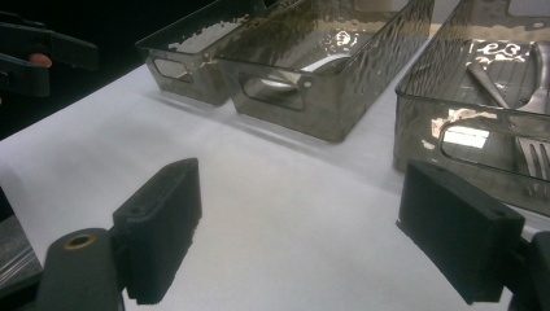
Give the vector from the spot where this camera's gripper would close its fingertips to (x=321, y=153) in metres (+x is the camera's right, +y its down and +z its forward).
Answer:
(0.036, -0.009, 0.163)

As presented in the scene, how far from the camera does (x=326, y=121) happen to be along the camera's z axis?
0.265 m

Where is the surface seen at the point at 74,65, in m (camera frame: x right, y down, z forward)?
(-0.204, -0.092, 0.286)

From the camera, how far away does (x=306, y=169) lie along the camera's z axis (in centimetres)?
26.4

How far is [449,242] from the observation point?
0.076 meters

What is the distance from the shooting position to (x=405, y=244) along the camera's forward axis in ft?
0.636

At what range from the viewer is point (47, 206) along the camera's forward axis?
0.996 ft

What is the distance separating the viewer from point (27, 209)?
0.308m

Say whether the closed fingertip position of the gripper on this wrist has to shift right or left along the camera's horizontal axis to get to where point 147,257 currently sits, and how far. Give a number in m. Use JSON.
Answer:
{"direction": "left", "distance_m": 0.038}

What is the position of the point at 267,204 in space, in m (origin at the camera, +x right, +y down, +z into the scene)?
(-0.006, 0.042, 0.244)

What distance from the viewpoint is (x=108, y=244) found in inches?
2.37

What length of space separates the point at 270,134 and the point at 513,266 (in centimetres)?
26.1

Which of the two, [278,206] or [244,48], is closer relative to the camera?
[278,206]

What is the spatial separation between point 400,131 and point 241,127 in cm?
18.2

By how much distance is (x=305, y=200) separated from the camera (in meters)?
0.238

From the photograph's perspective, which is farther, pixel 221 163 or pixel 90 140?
pixel 90 140

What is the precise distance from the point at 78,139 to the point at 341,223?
1.249 feet

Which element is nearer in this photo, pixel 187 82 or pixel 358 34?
pixel 187 82

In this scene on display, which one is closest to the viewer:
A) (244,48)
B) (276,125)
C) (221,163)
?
(221,163)

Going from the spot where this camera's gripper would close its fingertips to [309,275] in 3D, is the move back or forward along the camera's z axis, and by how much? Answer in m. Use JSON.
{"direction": "forward", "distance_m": 0.080}

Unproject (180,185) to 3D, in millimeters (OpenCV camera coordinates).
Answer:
(-27, 9, 81)

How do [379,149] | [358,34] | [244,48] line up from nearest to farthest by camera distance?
[379,149]
[244,48]
[358,34]

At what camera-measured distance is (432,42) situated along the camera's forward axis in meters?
0.235

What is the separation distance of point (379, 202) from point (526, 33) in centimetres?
29.6

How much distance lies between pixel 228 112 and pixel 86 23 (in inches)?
19.14

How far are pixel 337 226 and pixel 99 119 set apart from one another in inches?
15.42

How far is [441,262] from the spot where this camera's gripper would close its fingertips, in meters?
0.056
